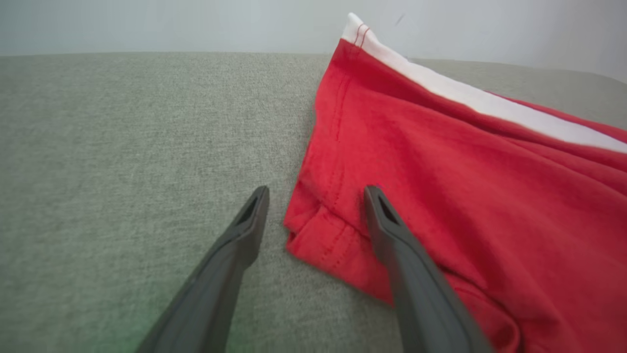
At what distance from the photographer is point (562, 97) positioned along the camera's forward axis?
0.272 m

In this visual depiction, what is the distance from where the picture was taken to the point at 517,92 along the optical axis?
0.259 meters

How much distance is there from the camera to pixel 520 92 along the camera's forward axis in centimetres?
26.0

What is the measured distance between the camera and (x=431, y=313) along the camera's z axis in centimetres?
6.2

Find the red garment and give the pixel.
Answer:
(441, 195)
